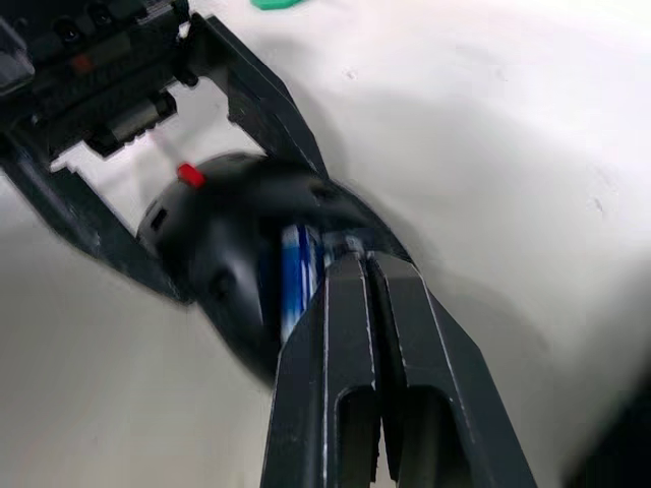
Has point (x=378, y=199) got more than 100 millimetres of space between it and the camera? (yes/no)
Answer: yes
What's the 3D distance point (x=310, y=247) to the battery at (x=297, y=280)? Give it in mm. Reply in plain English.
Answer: Measured point to point, point (x=310, y=247) and the battery at (x=297, y=280) are 11 millimetres apart.
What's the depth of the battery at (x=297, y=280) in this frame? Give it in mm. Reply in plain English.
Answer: Measured from the camera, the battery at (x=297, y=280) is 109 millimetres away.
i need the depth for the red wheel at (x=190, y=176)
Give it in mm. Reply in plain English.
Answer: The red wheel at (x=190, y=176) lies at roughly 135 millimetres from the camera.
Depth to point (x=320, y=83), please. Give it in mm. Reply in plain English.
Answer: From the viewpoint of this photo, point (x=320, y=83) is 208 millimetres away.
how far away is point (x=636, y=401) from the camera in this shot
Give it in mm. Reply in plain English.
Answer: The distance from the camera to point (x=636, y=401) is 101 millimetres.
